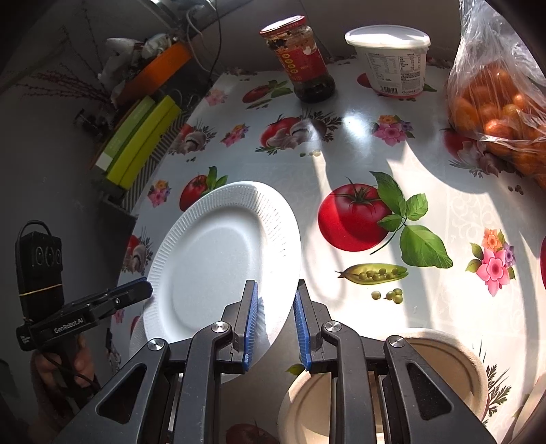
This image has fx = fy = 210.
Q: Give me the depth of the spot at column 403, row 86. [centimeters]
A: Approximately 18.3 cm.
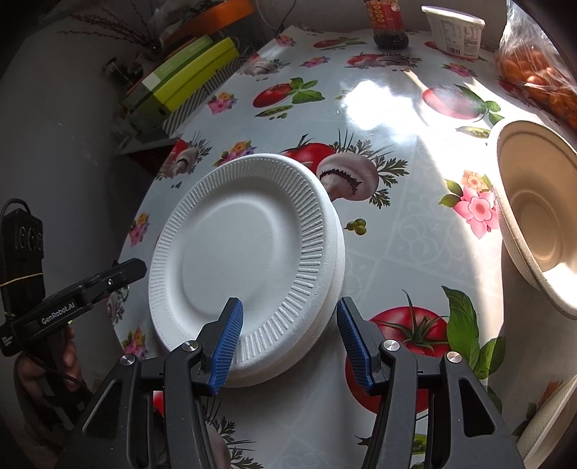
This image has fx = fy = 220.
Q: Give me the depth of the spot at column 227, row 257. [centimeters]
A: Approximately 16.3 cm.
